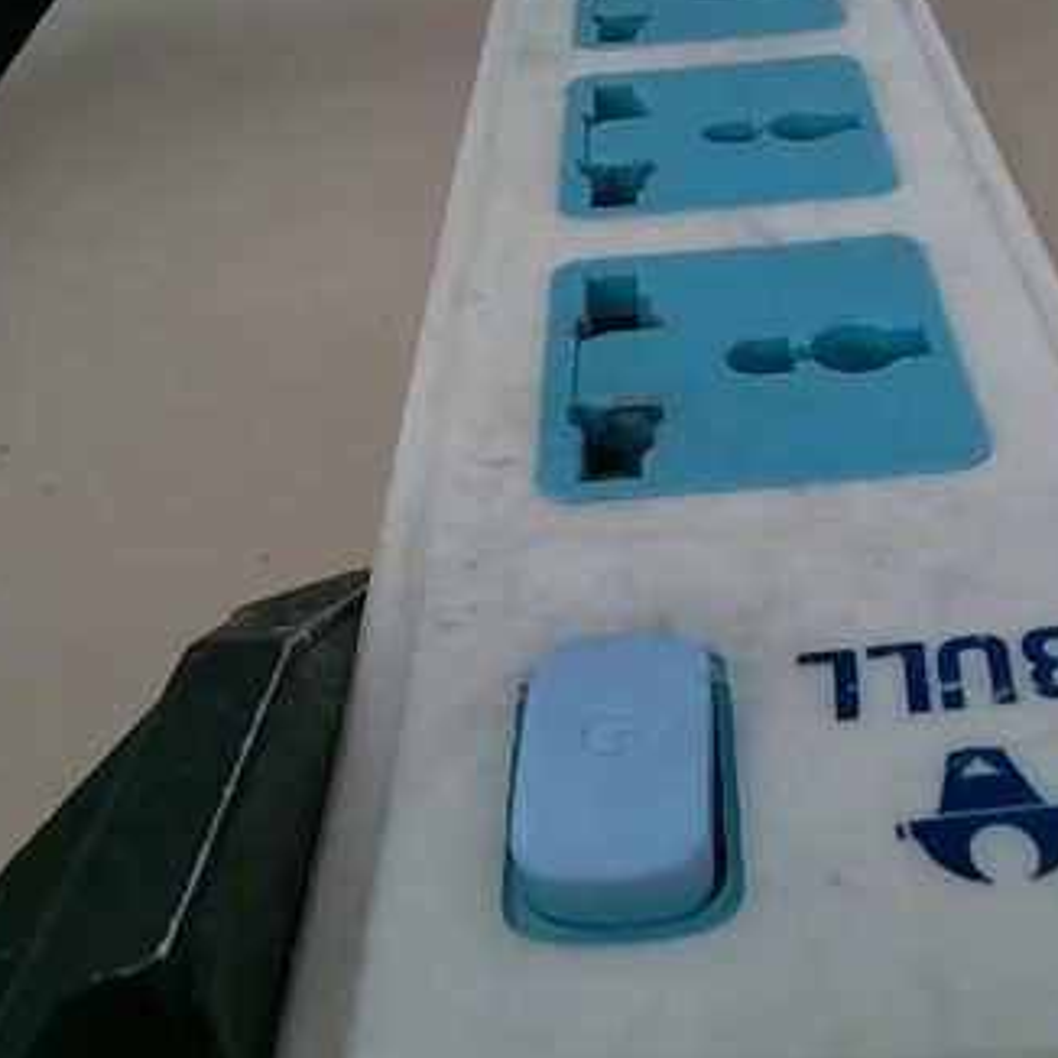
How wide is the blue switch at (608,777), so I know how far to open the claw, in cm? Close to 1.1 centimetres.
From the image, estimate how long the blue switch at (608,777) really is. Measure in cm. around 1.6 centimetres
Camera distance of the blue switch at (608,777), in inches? Approximately 2.7 inches.
